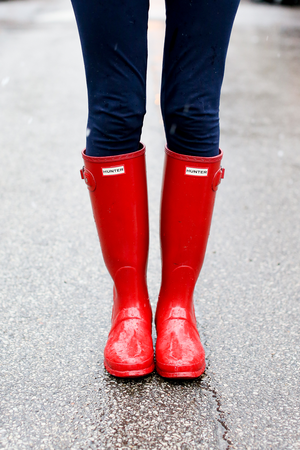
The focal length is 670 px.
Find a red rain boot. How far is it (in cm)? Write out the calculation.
Location: (123, 255)
Opposite edges: (116, 156), (134, 376)
Size in the image = sqrt((134 - 116)^2 + (376 - 156)^2) = 221 px
Actual size: about 41.2 cm
Depth = focal length * actual size / size in the image = 670 * 41.2 / 221 = 124.9 cm
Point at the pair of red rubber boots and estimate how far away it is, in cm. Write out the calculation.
Location: (133, 249)
Opposite edges: (144, 145), (162, 376)
Size in the image = sqrt((162 - 144)^2 + (376 - 145)^2) = 232 px
Actual size: about 43.3 cm
Depth = focal length * actual size / size in the image = 670 * 43.3 / 232 = 125.0 cm
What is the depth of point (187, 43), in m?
1.151
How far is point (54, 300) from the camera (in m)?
1.469
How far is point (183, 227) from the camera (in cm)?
125.5
